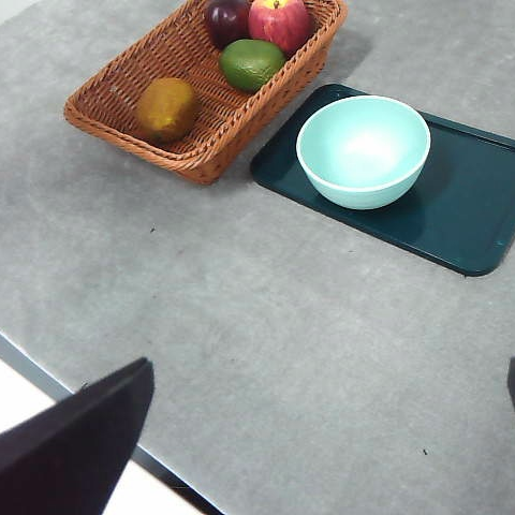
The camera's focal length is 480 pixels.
Swinging the camera to the right, is the golden oval fruit lost from view later or earlier than the middle of the current shot? Format: JSON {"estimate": "earlier"}
Nudging the golden oval fruit so it sits further from the image's vertical centre line means moving it which way, left or right? Format: JSON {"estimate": "left"}
